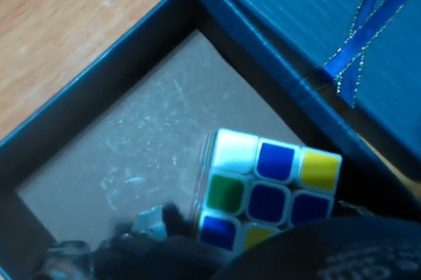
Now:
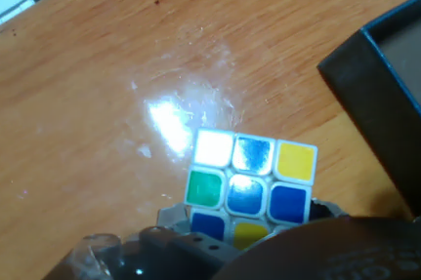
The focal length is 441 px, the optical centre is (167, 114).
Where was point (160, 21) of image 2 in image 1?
out of view
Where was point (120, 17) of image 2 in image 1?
out of view
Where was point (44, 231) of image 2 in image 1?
out of view
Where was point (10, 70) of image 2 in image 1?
out of view
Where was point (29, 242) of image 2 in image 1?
out of view
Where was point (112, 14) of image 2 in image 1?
out of view
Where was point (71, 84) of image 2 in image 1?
out of view
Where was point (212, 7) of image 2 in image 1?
out of view
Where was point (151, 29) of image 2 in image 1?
out of view
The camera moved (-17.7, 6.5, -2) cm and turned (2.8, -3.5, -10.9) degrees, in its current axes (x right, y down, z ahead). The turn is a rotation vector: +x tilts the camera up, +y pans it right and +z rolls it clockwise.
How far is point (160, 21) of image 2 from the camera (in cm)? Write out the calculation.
Same point in image 1: out of view, so can't triangulate
Depth ≈ 28.5 cm
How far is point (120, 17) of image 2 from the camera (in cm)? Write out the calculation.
Same point in image 1: out of view, so can't triangulate
Depth ≈ 28.7 cm
